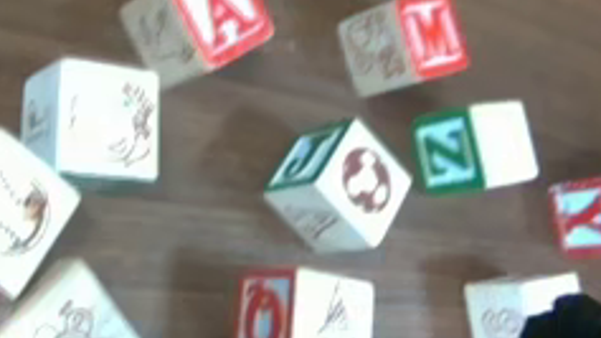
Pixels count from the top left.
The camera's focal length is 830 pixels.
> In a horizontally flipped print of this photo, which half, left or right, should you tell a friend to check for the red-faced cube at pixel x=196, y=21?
Right
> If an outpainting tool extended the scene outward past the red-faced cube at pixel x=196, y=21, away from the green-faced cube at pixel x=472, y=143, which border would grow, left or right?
Left
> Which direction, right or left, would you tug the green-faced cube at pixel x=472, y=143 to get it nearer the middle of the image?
Left
